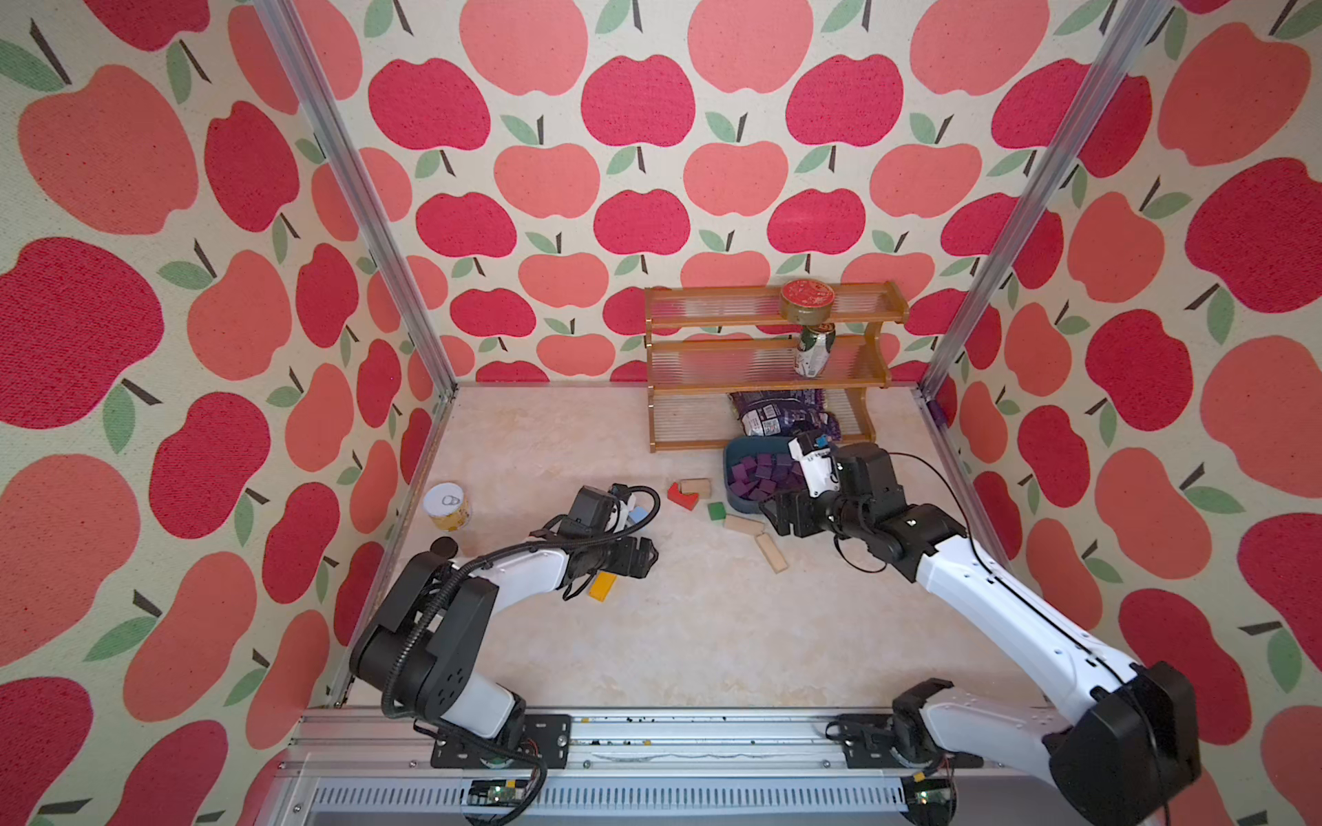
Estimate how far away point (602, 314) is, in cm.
112.2
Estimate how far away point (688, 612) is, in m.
0.89
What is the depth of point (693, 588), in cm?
91.3
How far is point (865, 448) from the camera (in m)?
0.64
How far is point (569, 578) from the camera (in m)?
0.69
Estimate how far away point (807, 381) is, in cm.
102.4
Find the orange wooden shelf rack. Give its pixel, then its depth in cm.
(724, 362), 121.8 cm
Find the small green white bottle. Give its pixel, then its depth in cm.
(814, 344), 95.9 cm
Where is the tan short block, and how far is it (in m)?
(704, 486), 1.028 m
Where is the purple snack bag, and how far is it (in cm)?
(761, 412), 108.5 cm
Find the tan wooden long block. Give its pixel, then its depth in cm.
(778, 564), 93.5 cm
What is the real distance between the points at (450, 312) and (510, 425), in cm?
27.8
